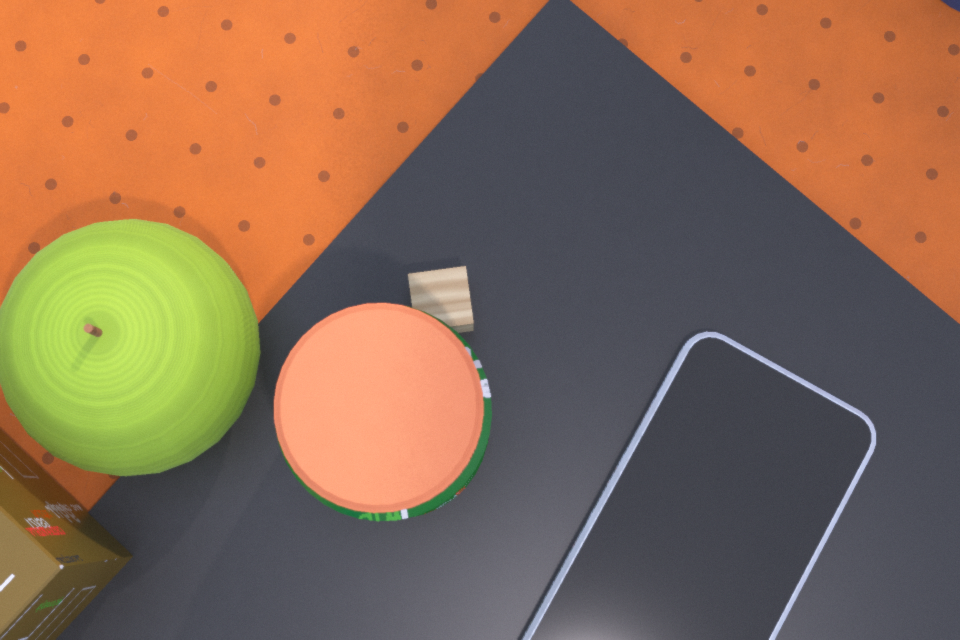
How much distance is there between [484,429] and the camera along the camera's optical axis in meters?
0.377

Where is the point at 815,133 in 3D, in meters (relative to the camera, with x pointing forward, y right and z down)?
(0.474, 0.116, -0.065)

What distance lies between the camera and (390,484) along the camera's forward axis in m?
0.356

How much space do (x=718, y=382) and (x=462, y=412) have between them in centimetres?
12.5

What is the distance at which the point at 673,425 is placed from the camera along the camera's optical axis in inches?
17.71

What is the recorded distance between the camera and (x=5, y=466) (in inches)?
16.47

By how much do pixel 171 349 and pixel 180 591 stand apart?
0.100m

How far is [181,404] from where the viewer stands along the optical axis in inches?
15.59

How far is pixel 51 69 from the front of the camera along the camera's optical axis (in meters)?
0.476

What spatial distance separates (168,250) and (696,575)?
0.643ft

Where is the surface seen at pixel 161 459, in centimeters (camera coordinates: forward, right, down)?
(40.7, -9.5, 4.1)

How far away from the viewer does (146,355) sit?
38.9 cm

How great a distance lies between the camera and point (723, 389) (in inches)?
17.77

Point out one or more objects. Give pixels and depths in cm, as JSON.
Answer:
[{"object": "cube", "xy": [444, 296], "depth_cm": 44.4}]

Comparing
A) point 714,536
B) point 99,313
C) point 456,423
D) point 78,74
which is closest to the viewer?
point 456,423

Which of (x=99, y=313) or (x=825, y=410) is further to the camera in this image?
(x=825, y=410)

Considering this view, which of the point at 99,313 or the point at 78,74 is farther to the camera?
the point at 78,74

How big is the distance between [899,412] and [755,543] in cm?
6.7
